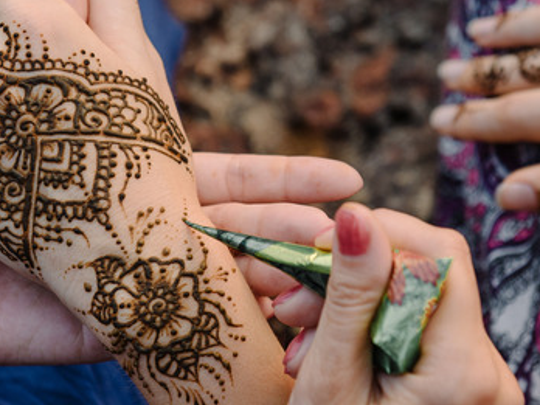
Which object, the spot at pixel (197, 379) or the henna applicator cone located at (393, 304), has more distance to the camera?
the spot at pixel (197, 379)

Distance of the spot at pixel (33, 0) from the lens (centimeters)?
48.0 centimeters

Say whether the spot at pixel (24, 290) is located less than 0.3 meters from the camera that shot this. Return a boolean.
false

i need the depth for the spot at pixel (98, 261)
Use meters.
0.466 meters

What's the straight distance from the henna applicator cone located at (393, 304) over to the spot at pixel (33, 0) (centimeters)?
21.4 centimeters

